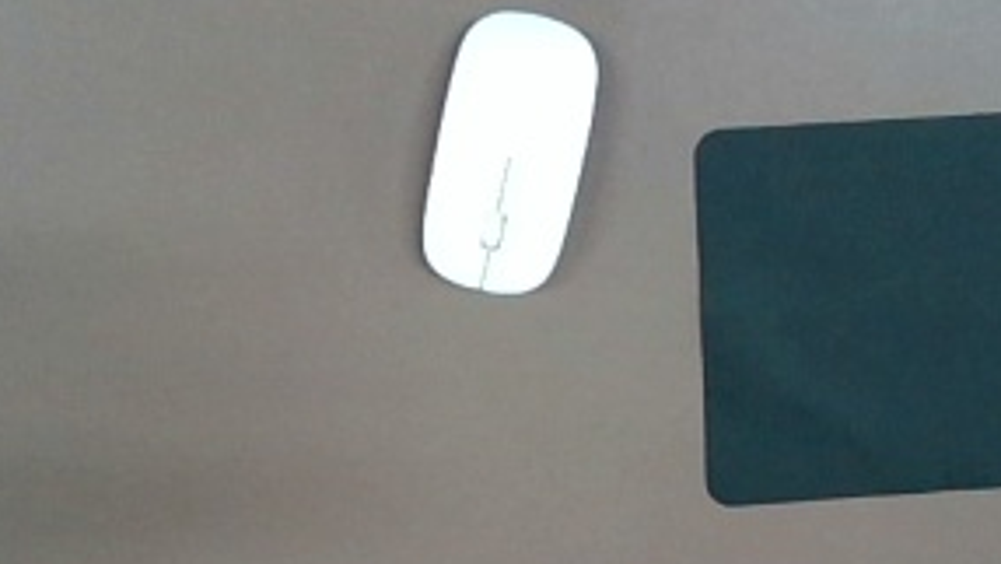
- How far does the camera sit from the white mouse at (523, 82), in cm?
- ~54.3 centimeters.
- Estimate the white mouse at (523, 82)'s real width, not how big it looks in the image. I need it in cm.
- ~5.8 centimeters.
